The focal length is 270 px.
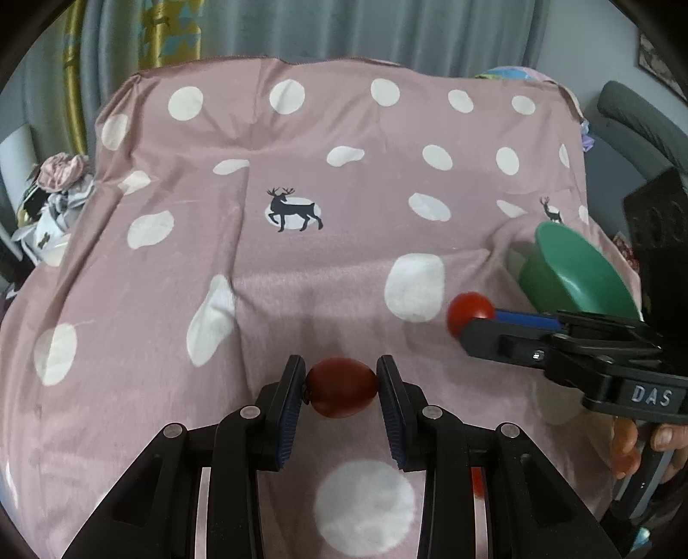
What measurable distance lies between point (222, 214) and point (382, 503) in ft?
1.067

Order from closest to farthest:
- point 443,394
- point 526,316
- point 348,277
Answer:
point 526,316 < point 443,394 < point 348,277

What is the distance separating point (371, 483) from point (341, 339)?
0.113m

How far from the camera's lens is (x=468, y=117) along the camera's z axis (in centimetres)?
46.3

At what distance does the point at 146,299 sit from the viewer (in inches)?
7.98

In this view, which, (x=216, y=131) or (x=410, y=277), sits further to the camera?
(x=216, y=131)

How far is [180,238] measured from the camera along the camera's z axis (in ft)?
0.842

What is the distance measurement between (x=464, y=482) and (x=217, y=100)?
544 mm

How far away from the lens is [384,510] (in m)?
0.128

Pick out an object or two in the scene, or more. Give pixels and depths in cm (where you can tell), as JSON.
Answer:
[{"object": "pink spotted cloth", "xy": [301, 267], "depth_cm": 21.8}, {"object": "chair", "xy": [637, 125]}, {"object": "green bowl", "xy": [572, 275]}, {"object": "red tomato", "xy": [341, 387], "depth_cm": 10.4}]

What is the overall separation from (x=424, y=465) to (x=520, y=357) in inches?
2.47

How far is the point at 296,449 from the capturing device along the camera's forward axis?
0.149m

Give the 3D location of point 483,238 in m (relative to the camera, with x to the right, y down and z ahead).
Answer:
(0.202, -0.080, 0.336)

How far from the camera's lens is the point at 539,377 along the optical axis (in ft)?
0.606

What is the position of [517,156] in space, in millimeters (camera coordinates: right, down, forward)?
(422, -331, 472)

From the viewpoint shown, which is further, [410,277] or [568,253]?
[568,253]

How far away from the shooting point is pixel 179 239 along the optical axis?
255 millimetres

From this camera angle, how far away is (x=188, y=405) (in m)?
0.155
